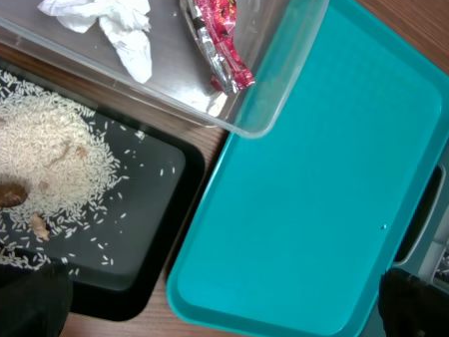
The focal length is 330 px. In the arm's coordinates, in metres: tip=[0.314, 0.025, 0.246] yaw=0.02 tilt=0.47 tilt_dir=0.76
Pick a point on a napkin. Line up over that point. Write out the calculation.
Napkin: at (116, 5)
Spot straight below the gripper: (138, 165)
Error right in the image ≈ -0.018 m
Error up in the image ≈ 0.135 m
Image right, in the arm's axes = (cos(yaw), sin(yaw)) = (cos(0.02), sin(0.02)) = (1.000, 0.020)
Image up, in the arm's axes = (-sin(yaw), cos(yaw)) = (-0.020, 1.000)
Move = error right × image right + error up × image up = -0.018 × (1.000, 0.020) + 0.135 × (-0.020, 1.000) = (-0.021, 0.135) m
Goal = tip + move = (0.314, 0.025) + (-0.021, 0.135) = (0.293, 0.160) m
Length of the move = √((-0.021)² + 0.135²) = 0.137 m
Lined up before moving (within 0.02 m)? 0.137 ≥ 0.02, so no
